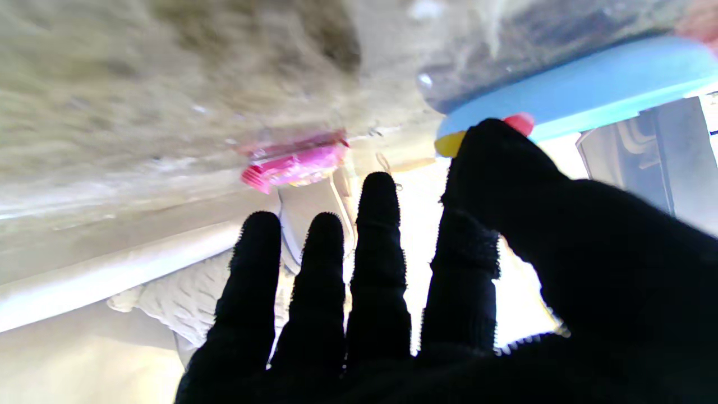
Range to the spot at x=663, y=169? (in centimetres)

97.5 centimetres

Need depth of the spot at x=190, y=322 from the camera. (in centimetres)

40.3 centimetres

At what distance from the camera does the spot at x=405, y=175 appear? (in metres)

0.549 metres

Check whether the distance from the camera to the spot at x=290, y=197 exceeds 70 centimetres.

No

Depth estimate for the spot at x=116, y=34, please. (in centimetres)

4.8 centimetres

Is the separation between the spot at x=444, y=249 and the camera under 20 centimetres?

Yes

